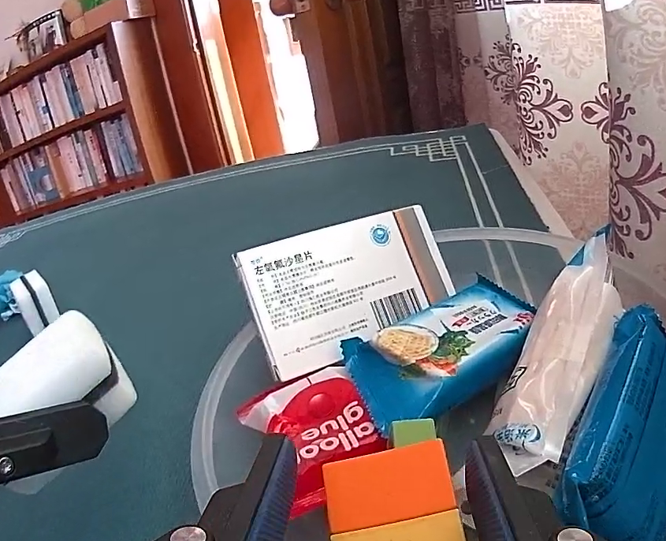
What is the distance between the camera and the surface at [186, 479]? Roughly 20.5cm
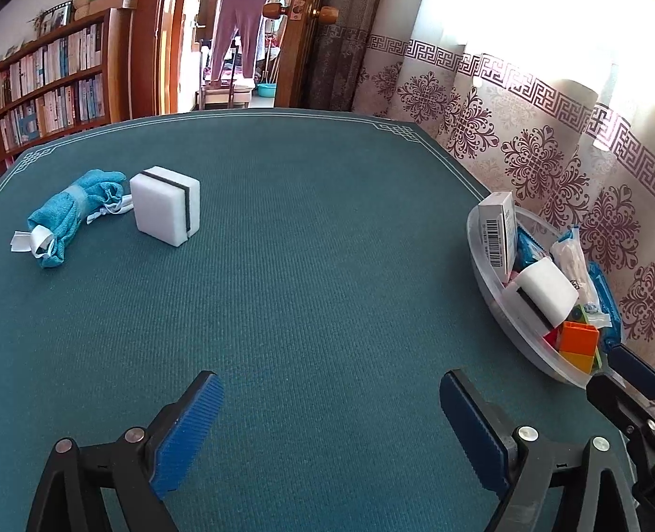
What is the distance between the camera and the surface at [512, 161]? Roughly 41.1cm
